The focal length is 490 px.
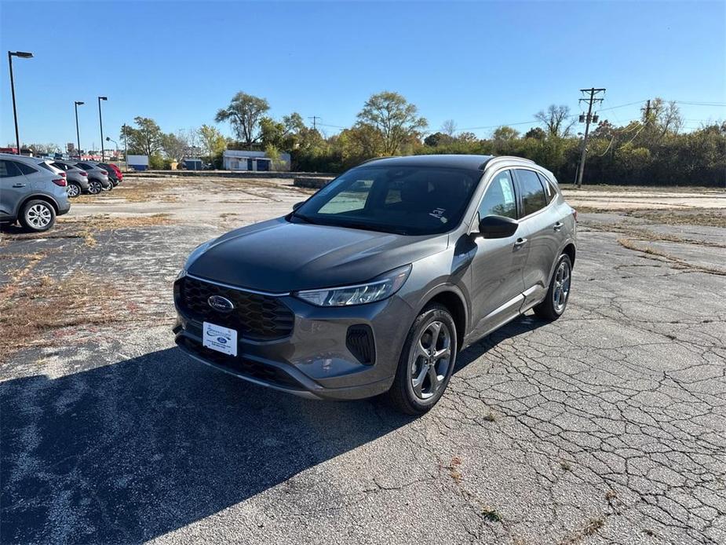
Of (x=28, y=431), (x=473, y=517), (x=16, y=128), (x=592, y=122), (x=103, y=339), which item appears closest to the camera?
(x=473, y=517)

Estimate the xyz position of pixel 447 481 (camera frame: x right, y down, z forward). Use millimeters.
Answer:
(482, 1188, 2781)

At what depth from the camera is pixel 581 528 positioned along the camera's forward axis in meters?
2.44

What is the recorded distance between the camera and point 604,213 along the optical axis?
775 inches

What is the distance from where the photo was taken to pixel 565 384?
4027 millimetres

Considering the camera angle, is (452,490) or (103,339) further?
(103,339)

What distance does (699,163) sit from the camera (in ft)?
181

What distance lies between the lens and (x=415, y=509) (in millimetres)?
2553

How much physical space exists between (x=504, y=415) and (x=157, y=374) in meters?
2.74

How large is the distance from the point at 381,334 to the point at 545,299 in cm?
305

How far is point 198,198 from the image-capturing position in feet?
76.7

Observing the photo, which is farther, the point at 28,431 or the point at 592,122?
the point at 592,122

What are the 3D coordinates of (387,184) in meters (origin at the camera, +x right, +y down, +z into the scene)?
(0.22, -0.79, 4.42)

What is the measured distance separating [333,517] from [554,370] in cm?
261

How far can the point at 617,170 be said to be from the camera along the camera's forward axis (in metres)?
57.6

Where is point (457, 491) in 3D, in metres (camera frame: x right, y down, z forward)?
(0.52, 1.21, 2.70)

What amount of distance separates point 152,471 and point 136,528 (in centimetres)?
44

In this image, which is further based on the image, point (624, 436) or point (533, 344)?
point (533, 344)

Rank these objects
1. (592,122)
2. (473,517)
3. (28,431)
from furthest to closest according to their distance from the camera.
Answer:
(592,122)
(28,431)
(473,517)

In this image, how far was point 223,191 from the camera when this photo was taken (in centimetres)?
2969

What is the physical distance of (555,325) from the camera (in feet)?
18.1

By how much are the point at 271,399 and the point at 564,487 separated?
6.72ft

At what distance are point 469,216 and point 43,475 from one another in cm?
323
